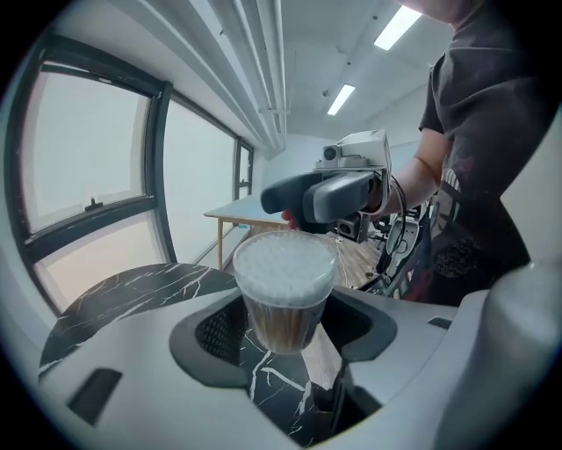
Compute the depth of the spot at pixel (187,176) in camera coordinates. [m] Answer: Approx. 1.14 metres
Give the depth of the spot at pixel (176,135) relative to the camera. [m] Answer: Approx. 0.86 metres
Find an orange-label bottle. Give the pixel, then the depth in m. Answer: Not in view
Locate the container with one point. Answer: (284,295)
